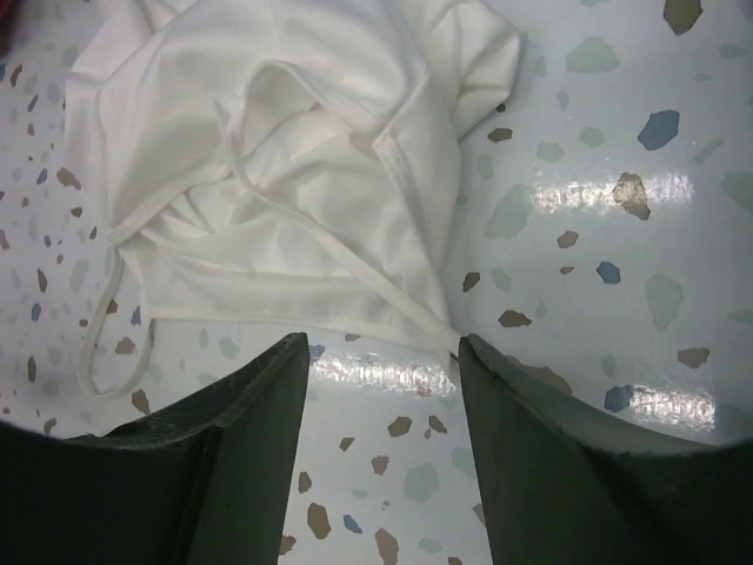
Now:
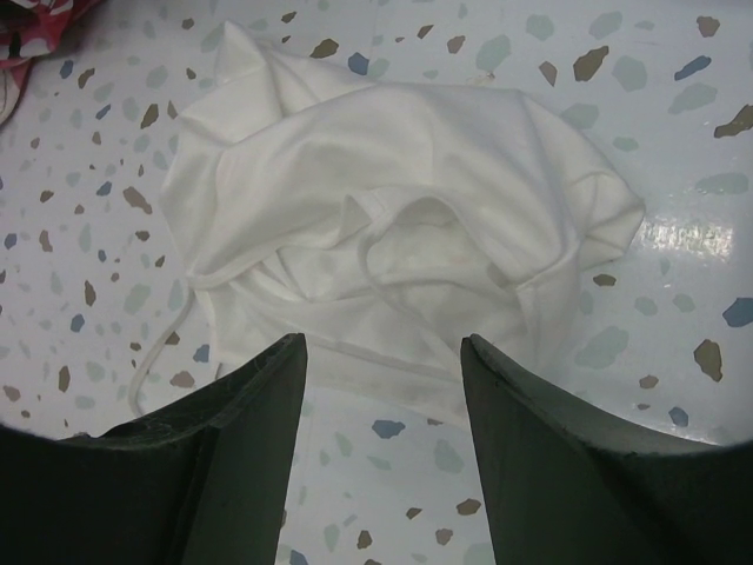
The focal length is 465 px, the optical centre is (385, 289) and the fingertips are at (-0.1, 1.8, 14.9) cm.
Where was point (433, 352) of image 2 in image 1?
[335, 259]
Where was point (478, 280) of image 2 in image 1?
[344, 153]
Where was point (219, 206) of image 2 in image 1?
[107, 149]
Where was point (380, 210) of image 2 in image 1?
[236, 101]
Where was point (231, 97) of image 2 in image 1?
[104, 37]
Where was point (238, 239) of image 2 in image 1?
[131, 179]
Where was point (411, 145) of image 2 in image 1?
[257, 26]
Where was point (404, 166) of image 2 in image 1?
[255, 52]
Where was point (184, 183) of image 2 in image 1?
[77, 135]
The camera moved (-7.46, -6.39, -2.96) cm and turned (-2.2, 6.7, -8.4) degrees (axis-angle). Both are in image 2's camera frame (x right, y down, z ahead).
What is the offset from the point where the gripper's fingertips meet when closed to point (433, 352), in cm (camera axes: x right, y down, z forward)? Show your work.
Match in image 1: (335, 259)
Lens distortion: small
Corrected for the turn = (335, 259) rotated by (2.2, -6.7, 8.4) degrees = (285, 229)
Shift in x = 285 − 433 = -148 px
Pixels from centre = 285 − 385 = -100 px
Depth = (focal length × move right − pixels from centre × move ahead) ÷ shift = (465 × (-7.46) − (-100) × (-2.96)) ÷ (-148) = (-3468.9 − 296) ÷ (-148) = -3764.9 ÷ (-148) = 25.4 cm
Right of the camera = (x − centre x) × depth ÷ focal length = (433 − 385) × 25.4 ÷ 465 = 2.6 cm
Down from the camera = (y − centre y) × depth ÷ focal length = (352 − 289) × 25.4 ÷ 465 = 3.4 cm
From the fingertips = (right, down, depth) − fingertips = (2.6, 3.4, 25.4) − (-0.1, 1.8, 14.9) = (2.7, 1.6, 10.5) cm
If I closed now, would that point be between the fingertips? no
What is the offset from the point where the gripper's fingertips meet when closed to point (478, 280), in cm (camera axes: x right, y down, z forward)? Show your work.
Match in image 1: (344, 153)
Lens distortion: small
Corrected for the turn = (344, 153) rotated by (2.2, -6.7, 8.4) degrees = (310, 123)
Shift in x = 310 − 478 = -168 px
Pixels from centre = 310 − 385 = -75 px
Depth = (focal length × move right − pixels from centre × move ahead) ÷ shift = (465 × (-7.46) − (-75) × (-2.96)) ÷ (-168) = (-3468.9 − 222) ÷ (-168) = -3690.9 ÷ (-168) = 22.0 cm
Right of the camera = (x − centre x) × depth ÷ focal length = (478 − 385) × 22.0 ÷ 465 = 4.4 cm
Down from the camera = (y − centre y) × depth ÷ focal length = (280 − 289) × 22.0 ÷ 465 = -0.4 cm
From the fingertips = (right, down, depth) − fingertips = (4.4, -0.4, 22.0) − (-0.1, 1.8, 14.9) = (4.5, -2.2, 7.1) cm
If I closed now, would that point be between the fingertips? no
